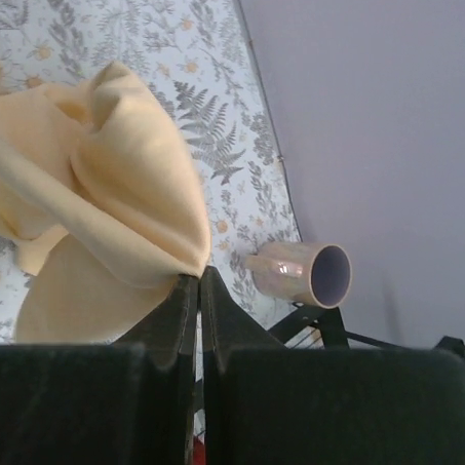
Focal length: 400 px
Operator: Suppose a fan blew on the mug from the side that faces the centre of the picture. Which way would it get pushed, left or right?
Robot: right
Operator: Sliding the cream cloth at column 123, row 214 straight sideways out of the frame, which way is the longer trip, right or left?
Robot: right
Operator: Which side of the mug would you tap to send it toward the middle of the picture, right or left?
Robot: right
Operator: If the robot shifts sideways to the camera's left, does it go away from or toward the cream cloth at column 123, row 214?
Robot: toward
